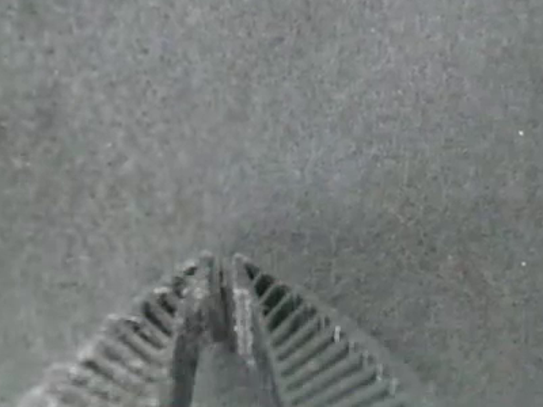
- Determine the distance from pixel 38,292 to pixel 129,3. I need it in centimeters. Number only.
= 6.2
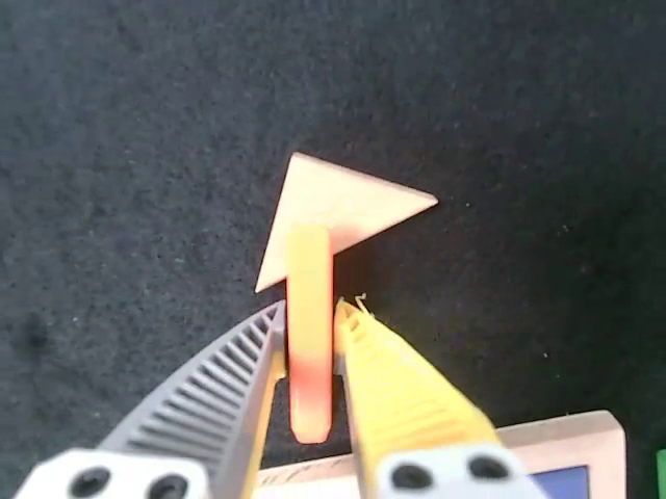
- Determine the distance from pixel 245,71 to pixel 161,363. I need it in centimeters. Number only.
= 7.9
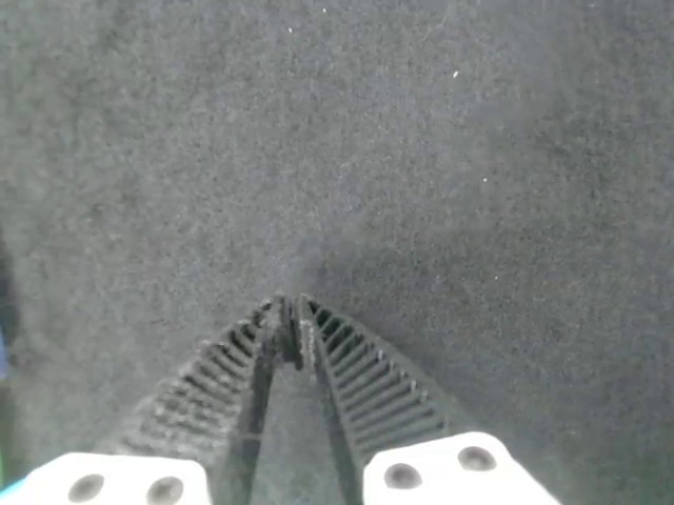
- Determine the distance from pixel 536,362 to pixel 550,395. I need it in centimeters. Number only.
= 1.0
